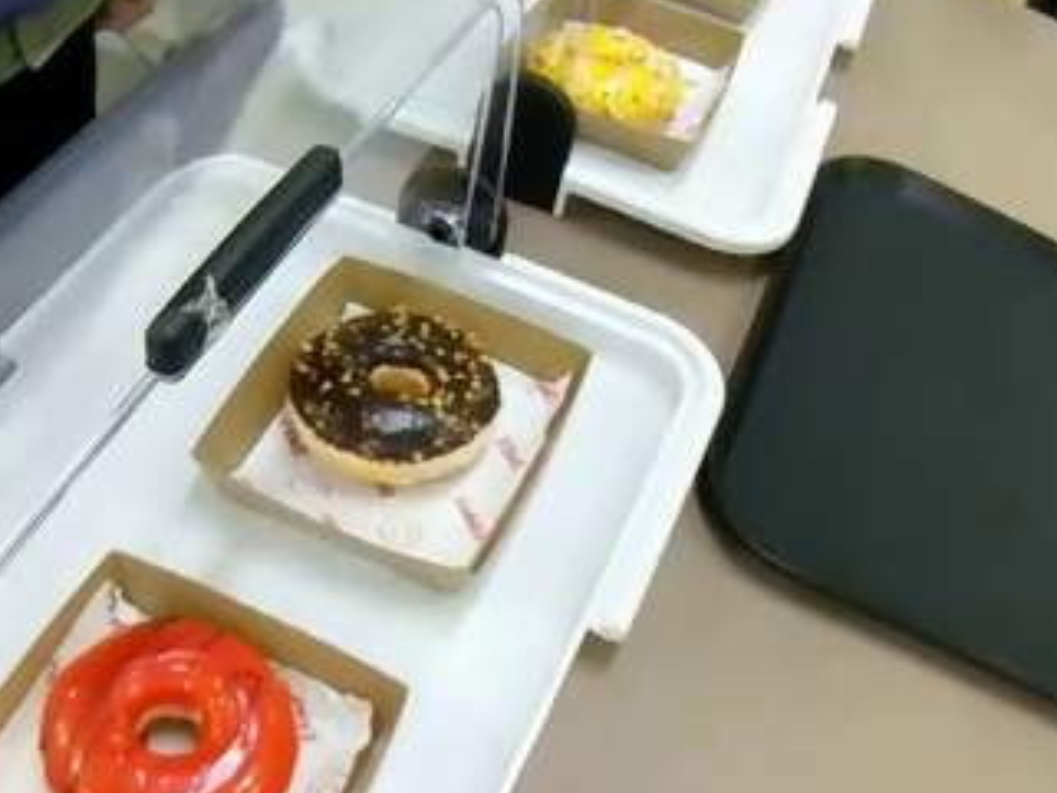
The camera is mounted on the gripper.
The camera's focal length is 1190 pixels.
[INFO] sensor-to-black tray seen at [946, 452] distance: 22 inches
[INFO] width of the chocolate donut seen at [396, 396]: 4 inches
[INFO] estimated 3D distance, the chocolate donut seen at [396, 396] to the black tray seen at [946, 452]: 11 inches
